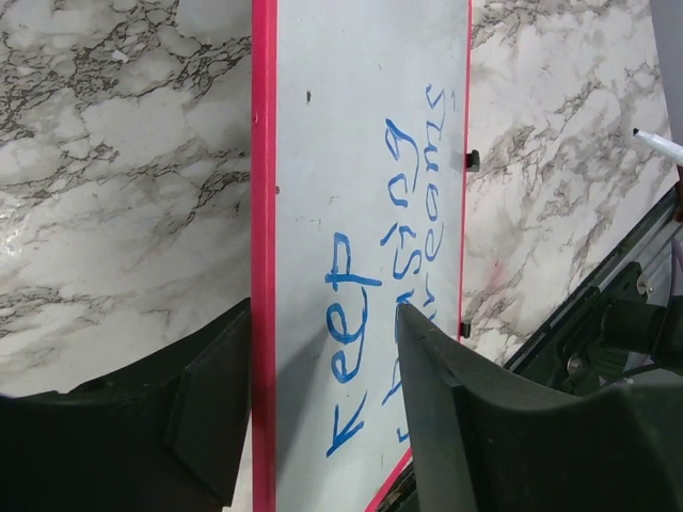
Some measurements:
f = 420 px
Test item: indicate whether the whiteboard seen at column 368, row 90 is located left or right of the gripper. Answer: Right, no doubt.
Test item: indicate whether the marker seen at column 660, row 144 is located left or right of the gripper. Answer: Right, no doubt.
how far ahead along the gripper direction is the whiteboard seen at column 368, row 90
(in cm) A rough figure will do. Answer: Something like 9 cm.
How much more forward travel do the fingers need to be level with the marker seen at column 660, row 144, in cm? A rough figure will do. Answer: 13 cm forward.
